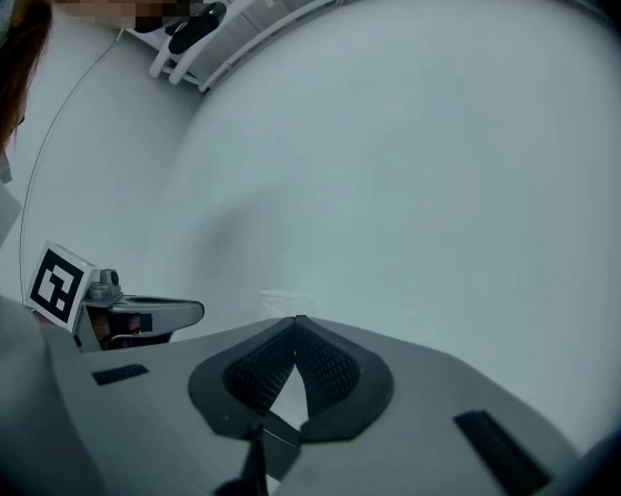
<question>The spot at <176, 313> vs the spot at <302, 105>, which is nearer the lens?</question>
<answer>The spot at <176, 313>.</answer>
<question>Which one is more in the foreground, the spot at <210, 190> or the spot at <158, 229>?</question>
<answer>The spot at <210, 190>.</answer>
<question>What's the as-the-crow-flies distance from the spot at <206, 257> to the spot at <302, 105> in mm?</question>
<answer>363 millimetres.</answer>
